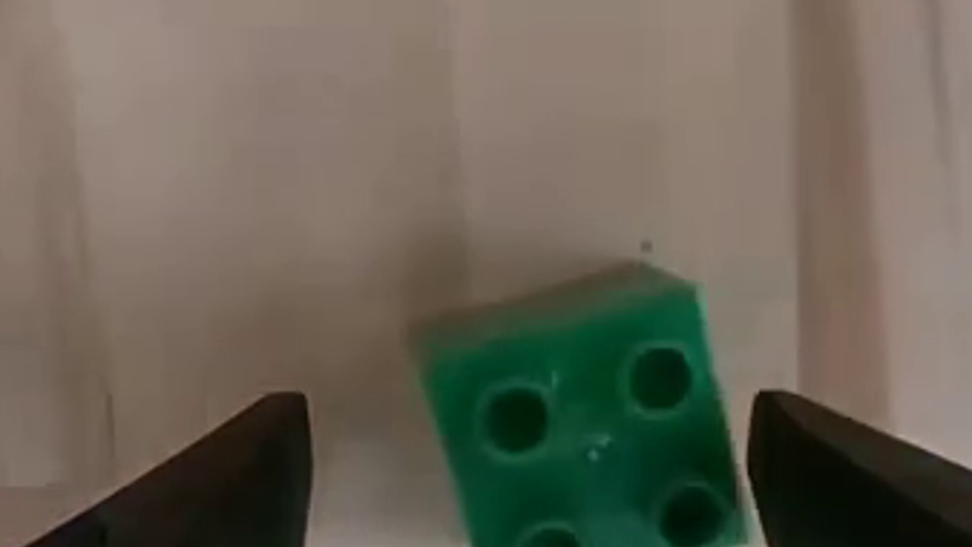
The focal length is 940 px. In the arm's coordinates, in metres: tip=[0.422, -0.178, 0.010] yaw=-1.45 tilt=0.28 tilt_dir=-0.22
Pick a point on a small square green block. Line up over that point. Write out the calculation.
Small square green block: at (588, 476)
Where the gripper would land: (546, 427)
Offset right in the image ≈ 0.004 m
Offset up in the image ≈ -0.003 m
Image right, in the arm's axes = (cos(yaw), sin(yaw)) = (cos(-1.45), sin(-1.45)) = (0.121, -0.993)
Image up, in the arm's axes = (-sin(yaw), cos(yaw)) = (0.993, 0.121)
Move = offset right · image right + offset up · image up = 0.004 · (0.121, -0.993) + (-0.003) · (0.993, 0.121) = (-0.002, -0.004) m
Goal = tip + move = (0.422, -0.178) + (-0.002, -0.004) = (0.420, -0.182) m
Distance to move = √((-0.002)² + (-0.004)²) = 0.004 m
Lined up already (within 0.02 m)? 0.004 < 0.02, so yes
